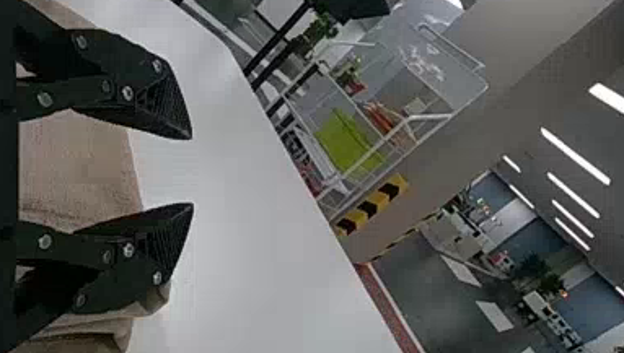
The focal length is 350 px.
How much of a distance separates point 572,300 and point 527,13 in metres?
11.269

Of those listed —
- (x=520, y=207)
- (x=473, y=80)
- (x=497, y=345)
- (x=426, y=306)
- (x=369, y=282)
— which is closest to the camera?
(x=473, y=80)

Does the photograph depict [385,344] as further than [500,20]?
No

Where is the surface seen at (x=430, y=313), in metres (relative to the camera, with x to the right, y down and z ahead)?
(1.247, 1.437, 3.715)

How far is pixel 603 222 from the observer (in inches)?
273.87

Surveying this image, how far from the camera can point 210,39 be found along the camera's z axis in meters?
0.938

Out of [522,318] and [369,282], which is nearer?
[369,282]

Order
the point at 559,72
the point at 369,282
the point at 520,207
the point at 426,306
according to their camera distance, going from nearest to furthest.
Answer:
the point at 559,72 → the point at 369,282 → the point at 426,306 → the point at 520,207

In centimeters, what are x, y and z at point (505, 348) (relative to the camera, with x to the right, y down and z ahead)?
(281.6, 251.2, 512.4)

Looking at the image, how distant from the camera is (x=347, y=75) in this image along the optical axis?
2.002 metres

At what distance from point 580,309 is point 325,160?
1158.3cm

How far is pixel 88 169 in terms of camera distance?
0.276m

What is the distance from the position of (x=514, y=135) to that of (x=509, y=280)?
9941 mm

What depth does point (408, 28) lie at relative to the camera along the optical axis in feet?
6.648

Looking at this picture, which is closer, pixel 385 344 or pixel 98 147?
pixel 98 147

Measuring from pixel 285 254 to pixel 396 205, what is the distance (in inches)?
85.46

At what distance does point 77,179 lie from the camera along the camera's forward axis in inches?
10.33

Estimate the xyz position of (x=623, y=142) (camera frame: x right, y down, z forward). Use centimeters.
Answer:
(357.5, -39.3, 399.3)

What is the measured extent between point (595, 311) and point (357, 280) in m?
12.788

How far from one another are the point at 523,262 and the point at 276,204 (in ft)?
39.661

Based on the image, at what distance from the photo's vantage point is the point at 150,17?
0.689 meters

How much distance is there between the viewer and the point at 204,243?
34.2 centimetres

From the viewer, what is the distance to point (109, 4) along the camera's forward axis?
0.575 meters
